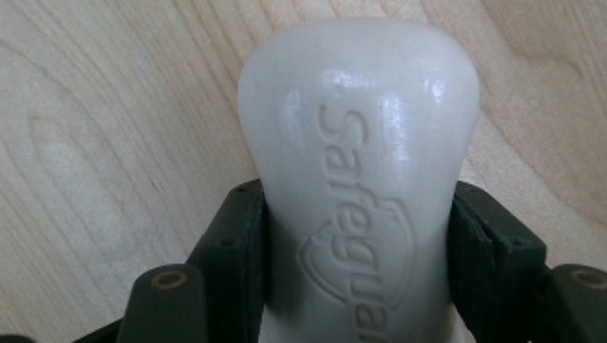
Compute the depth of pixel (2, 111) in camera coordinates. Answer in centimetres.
The depth of pixel (2, 111) is 10.8 centimetres.

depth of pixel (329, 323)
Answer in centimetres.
From where the picture was taken, pixel (329, 323) is about 7.1 centimetres away.

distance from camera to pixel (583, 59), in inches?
The z-distance from the camera to pixel (583, 59) is 3.9 inches.

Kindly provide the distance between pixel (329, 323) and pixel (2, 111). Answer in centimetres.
In the real scene, pixel (329, 323) and pixel (2, 111) are separated by 10.0 centimetres, point to point.

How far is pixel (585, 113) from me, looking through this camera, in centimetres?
Measured from the camera, pixel (585, 113) is 10.1 centimetres away.

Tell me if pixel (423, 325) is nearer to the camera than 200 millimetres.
Yes.

